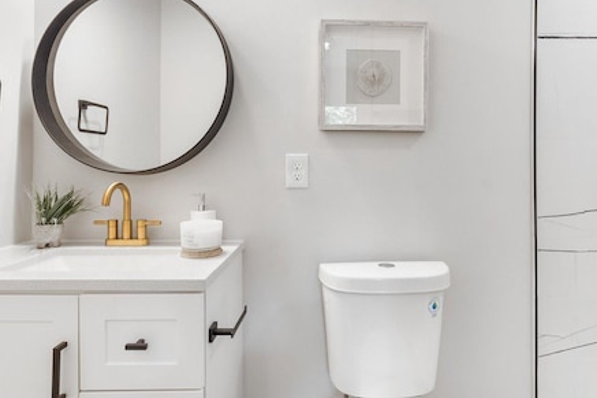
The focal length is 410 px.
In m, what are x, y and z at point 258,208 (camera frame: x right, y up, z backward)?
(-0.12, -0.03, -1.34)

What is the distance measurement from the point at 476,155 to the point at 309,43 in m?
0.66

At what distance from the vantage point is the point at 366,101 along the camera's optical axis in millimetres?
1274

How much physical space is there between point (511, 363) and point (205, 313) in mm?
1021

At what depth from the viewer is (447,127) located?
128 cm

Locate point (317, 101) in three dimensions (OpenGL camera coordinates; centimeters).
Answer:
(6, 32, -129)

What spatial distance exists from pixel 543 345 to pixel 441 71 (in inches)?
37.8

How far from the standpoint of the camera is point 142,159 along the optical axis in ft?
4.29

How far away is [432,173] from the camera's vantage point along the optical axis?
130 cm

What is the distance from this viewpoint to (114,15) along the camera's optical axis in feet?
4.18

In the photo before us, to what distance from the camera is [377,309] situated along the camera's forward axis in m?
1.17

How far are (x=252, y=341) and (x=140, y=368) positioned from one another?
0.46 m

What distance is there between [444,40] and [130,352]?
1243mm

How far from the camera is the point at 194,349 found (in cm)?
96

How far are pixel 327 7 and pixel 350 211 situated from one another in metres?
0.67

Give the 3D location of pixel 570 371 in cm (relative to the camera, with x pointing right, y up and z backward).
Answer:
(90, -56, -133)

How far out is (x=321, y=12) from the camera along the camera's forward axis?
127 cm

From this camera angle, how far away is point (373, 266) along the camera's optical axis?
1240 millimetres
